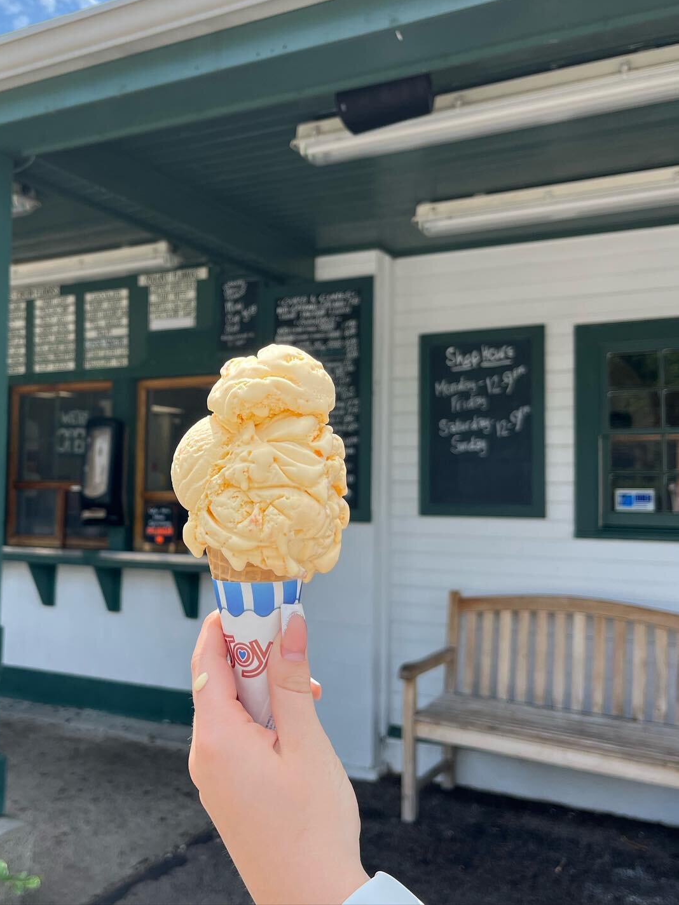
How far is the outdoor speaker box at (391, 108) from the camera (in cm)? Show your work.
Edges: (338, 115), (434, 94)
True span ≈ 36.6 cm
Span in pixels = √((434 − 338)² + (115 − 94)²) = 98 px
Focal length ≈ 840 px
Depth = focal length × true span ÷ span in pixels = 840 × 36.6 ÷ 98 = 313.7 cm
